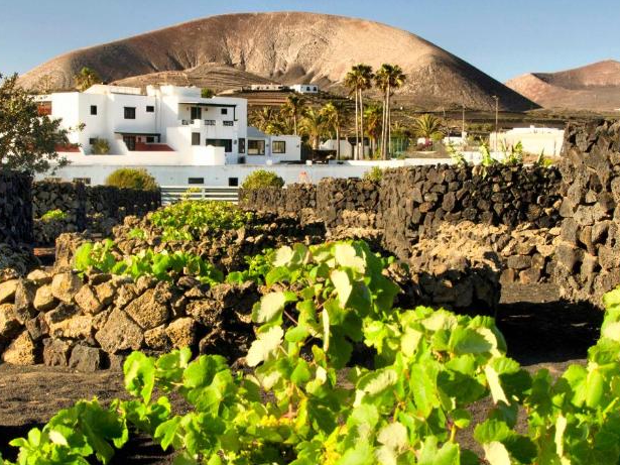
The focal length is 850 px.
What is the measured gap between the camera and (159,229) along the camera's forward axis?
563 inches

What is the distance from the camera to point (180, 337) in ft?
22.6

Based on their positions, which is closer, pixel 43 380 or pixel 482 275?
pixel 43 380

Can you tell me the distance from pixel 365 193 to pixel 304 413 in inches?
880

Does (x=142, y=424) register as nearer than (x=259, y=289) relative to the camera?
Yes

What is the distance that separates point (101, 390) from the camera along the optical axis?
607 cm

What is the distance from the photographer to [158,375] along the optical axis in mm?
2964

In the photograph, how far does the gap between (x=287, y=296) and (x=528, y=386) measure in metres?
0.79

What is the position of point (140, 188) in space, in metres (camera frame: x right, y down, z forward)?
(-8.26, -2.17, 41.09)

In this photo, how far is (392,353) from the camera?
2738 millimetres

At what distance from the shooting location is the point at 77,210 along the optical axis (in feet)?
89.8

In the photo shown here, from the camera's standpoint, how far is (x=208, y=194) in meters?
43.5

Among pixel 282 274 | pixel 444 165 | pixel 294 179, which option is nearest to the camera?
pixel 282 274

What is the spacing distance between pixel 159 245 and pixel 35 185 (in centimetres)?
1670

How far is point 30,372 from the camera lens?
6716 mm

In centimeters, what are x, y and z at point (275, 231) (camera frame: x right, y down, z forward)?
(-65, -2, 1606)

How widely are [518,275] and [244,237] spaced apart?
436 centimetres

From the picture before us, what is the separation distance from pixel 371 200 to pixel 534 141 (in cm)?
3040

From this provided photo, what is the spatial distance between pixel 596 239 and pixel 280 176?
129 feet

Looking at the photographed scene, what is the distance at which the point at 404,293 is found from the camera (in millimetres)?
7864

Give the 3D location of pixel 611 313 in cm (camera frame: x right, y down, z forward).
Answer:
(111, 30, 323)

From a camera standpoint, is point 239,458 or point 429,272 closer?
point 239,458

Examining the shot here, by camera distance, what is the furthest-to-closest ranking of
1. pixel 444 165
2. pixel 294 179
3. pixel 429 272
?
1. pixel 294 179
2. pixel 444 165
3. pixel 429 272
